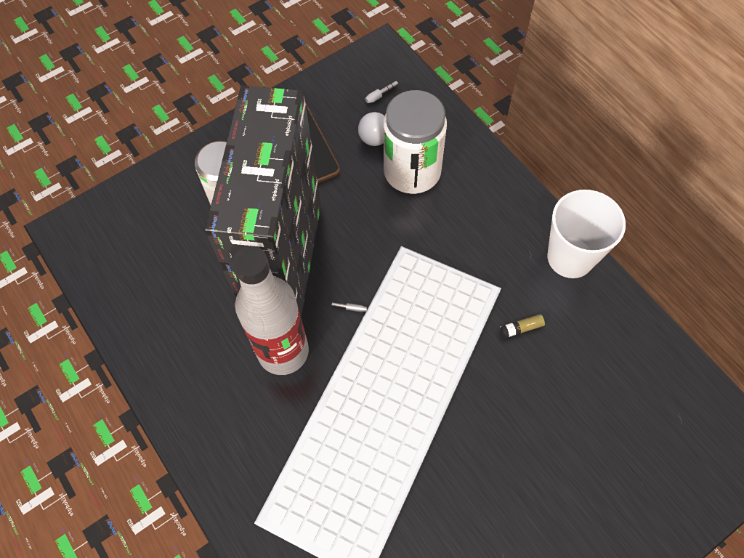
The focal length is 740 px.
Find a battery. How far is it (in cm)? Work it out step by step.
Position in the image: (522, 325)
Endpoints: (500, 332), (543, 319)
Size in the image = sqrt((543 - 500)^2 + (332 - 319)^2) = 45 px
Actual size ≈ 5.3 cm
Depth = focal length * actual size / size in the image = 740 * 5.3 / 45 = 87.2 cm
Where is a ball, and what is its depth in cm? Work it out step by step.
Position in the image: (372, 128)
Endpoints: (370, 144), (371, 112)
Size in the image = sqrt((371 - 370)^2 + (144 - 112)^2) = 32 px
Actual size ≈ 4.0 cm
Depth = focal length * actual size / size in the image = 740 * 4.0 / 32 = 92.5 cm
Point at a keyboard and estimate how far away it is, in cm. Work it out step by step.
Position in the image: (379, 411)
Endpoints: (330, 380), (434, 435)
Size in the image = sqrt((434 - 330)^2 + (435 - 380)^2) = 118 px
Actual size ≈ 12.9 cm
Depth = focal length * actual size / size in the image = 740 * 12.9 / 118 = 80.9 cm
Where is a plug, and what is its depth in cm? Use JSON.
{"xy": [379, 93], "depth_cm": 100.3}
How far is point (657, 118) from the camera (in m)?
1.194
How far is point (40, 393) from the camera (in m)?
1.631
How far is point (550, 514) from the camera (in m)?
0.779
